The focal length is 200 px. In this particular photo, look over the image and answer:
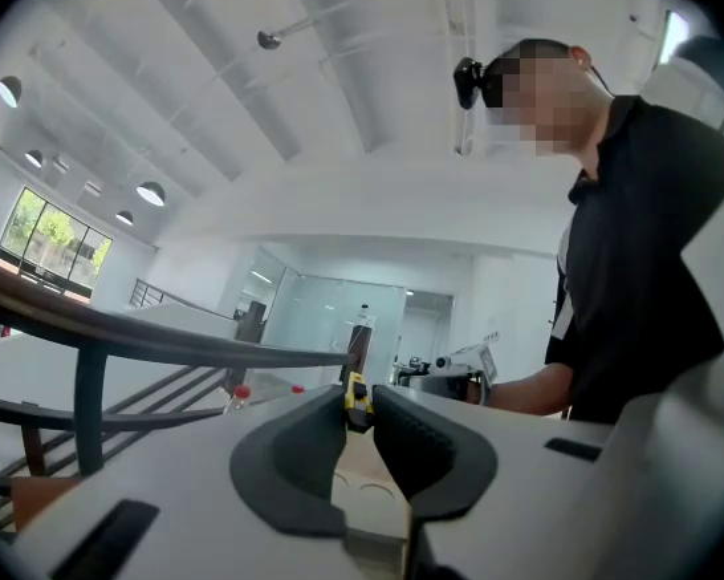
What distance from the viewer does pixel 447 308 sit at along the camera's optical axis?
3.932 meters

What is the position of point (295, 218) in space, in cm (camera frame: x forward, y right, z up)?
(242.7, -85.5, 92.3)

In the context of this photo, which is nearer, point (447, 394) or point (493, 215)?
point (447, 394)

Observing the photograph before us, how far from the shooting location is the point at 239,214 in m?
2.930

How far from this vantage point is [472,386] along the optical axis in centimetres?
25.8

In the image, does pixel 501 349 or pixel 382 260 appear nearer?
pixel 501 349

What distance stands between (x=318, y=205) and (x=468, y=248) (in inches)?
70.51

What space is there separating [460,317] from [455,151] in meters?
2.613

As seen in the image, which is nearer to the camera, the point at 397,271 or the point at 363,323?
the point at 363,323

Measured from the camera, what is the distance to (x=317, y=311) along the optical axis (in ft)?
13.827

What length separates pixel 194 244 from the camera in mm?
3590

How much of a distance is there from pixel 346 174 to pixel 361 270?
2119 mm

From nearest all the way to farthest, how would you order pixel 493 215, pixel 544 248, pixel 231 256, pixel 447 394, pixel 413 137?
1. pixel 447 394
2. pixel 544 248
3. pixel 493 215
4. pixel 413 137
5. pixel 231 256

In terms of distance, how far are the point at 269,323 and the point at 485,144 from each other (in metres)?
4.618

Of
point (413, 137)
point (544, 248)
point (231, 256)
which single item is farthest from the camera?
point (231, 256)

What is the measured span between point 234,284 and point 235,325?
3.773 feet

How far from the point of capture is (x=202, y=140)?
2.533 m

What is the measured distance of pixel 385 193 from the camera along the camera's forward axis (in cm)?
213.2

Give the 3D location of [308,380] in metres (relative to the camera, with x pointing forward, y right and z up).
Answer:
(3.821, -1.098, -1.851)

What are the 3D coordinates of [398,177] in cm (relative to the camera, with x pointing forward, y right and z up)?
(216.1, 42.8, 132.1)

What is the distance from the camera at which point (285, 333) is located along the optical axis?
4.232m

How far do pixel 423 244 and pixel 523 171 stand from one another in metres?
1.523

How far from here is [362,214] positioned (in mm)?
2119
